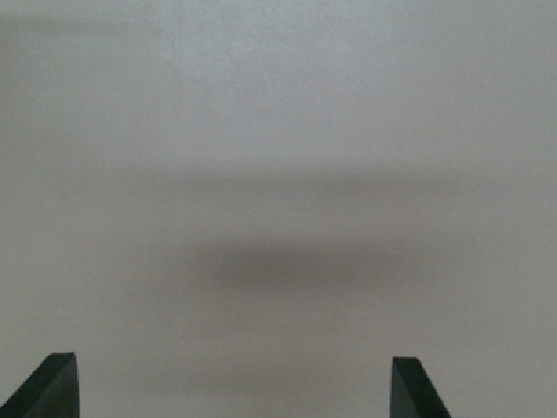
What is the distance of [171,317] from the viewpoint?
1.882 feet

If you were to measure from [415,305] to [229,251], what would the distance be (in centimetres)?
20.3

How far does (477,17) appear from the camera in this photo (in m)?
0.501

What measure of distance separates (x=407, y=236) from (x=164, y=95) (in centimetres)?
28.3

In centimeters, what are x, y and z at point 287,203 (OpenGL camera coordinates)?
(0.9, 0.6, -54.4)

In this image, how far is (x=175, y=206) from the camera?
1.788ft

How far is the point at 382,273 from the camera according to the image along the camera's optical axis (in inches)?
22.08

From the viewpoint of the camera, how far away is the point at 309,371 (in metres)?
0.587

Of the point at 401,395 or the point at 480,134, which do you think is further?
the point at 480,134

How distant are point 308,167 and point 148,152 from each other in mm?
161

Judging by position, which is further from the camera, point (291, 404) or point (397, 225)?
point (291, 404)

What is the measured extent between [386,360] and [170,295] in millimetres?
241

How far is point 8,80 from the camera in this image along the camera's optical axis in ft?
1.698

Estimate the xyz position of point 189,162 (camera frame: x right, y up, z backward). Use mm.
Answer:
(-89, 48, -535)

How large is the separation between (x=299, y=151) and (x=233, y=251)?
125 mm

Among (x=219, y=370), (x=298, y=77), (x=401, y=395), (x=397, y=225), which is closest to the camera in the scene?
(x=401, y=395)

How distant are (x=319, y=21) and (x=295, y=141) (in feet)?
0.387

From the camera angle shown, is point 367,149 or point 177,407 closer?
point 367,149

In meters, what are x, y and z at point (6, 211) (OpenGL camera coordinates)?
(-0.282, -0.002, -0.549)

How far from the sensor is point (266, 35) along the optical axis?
0.506 m

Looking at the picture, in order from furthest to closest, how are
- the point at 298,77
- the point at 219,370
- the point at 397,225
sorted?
the point at 219,370 → the point at 397,225 → the point at 298,77

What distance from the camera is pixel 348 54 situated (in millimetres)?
510

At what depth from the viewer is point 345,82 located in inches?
20.30
